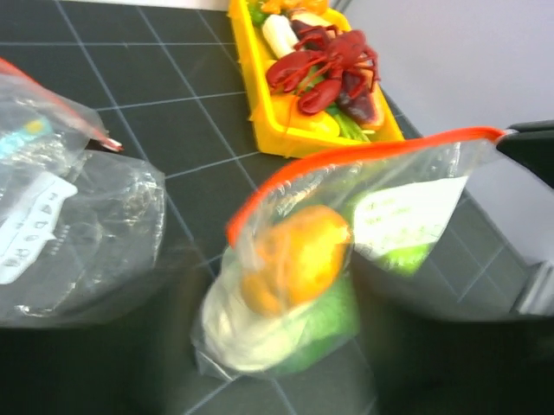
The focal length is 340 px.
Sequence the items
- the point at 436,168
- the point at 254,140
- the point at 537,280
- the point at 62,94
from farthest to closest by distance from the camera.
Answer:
the point at 537,280
the point at 254,140
the point at 62,94
the point at 436,168

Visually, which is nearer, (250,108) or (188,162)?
(188,162)

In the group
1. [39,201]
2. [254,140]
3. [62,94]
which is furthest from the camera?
[254,140]

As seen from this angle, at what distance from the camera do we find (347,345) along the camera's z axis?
0.375 m

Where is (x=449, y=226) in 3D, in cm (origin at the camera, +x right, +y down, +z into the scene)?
(29.8, 3.1, 58.7)

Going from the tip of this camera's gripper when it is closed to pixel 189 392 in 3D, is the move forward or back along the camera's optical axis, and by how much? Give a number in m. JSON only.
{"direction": "forward", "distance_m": 0.134}

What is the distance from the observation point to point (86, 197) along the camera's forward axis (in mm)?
304

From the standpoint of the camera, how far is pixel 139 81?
0.434 meters

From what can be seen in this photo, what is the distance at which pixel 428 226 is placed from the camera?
25.7 centimetres

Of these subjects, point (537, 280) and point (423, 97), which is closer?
point (537, 280)

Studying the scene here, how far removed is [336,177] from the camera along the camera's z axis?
8.31 inches

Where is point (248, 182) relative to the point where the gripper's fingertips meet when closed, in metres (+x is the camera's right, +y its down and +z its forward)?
(-0.034, -0.052, 0.281)

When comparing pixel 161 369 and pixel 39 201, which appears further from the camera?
pixel 39 201

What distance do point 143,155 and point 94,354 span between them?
0.350m

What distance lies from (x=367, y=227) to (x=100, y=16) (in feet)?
1.547

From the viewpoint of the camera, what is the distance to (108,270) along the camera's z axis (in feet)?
0.957

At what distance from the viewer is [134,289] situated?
0.096m

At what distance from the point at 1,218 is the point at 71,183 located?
0.189ft

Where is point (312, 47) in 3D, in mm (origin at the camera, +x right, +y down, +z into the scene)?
(55, -257, 535)

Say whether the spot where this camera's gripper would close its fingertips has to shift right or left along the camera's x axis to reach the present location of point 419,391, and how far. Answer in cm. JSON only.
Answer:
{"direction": "right", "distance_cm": 3.5}

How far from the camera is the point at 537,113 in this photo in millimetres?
603

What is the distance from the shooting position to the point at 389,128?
549 millimetres

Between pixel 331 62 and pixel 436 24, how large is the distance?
0.345 meters

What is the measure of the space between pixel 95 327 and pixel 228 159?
38.1 centimetres

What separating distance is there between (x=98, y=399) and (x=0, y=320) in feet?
0.781

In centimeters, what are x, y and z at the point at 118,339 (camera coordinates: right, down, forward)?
(-3.4, 2.8, 7.3)

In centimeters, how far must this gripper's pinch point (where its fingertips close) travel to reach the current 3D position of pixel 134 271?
19.9
